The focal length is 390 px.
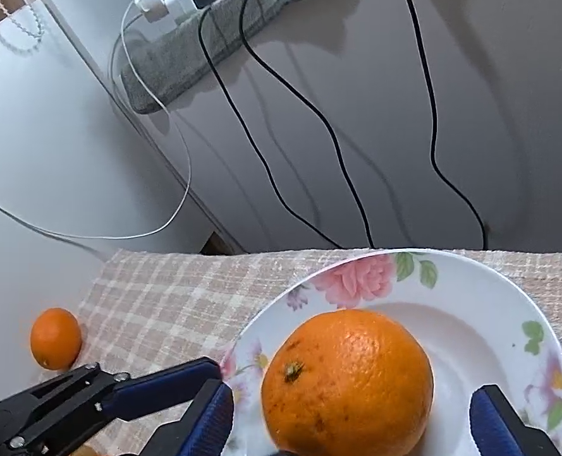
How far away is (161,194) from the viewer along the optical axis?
0.611 m

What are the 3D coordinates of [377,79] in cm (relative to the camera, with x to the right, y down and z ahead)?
(8.6, -14.5, 34.7)

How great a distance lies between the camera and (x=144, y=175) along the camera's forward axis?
1.924ft

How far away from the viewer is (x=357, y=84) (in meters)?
0.362

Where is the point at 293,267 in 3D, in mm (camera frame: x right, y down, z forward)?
(9, 29, 288)

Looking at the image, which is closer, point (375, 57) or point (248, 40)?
point (375, 57)

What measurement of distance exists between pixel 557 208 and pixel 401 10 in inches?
9.98

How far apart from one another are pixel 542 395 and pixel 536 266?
0.297 ft

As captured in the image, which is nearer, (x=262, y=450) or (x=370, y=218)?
(x=262, y=450)

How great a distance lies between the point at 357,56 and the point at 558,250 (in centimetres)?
30.9

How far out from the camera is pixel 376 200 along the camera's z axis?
0.468m

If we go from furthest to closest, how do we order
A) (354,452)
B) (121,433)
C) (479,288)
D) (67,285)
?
(67,285)
(121,433)
(479,288)
(354,452)

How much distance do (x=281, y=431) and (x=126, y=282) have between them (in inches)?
14.14

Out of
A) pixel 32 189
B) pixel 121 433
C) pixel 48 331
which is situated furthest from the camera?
pixel 32 189

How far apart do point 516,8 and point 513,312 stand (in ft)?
0.798

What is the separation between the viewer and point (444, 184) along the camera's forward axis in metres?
0.397

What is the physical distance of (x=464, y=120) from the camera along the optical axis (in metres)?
0.330

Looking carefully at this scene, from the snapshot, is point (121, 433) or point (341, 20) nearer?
point (121, 433)

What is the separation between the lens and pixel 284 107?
1.406 feet

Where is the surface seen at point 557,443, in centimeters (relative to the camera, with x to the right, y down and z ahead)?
(9.1, 7.1, 9.1)

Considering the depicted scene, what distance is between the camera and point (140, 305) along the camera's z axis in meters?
0.379

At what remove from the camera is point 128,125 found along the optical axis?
564 millimetres

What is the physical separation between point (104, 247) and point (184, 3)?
345 mm
